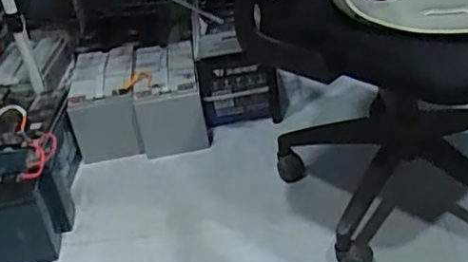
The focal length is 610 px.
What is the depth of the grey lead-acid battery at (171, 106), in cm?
150.8
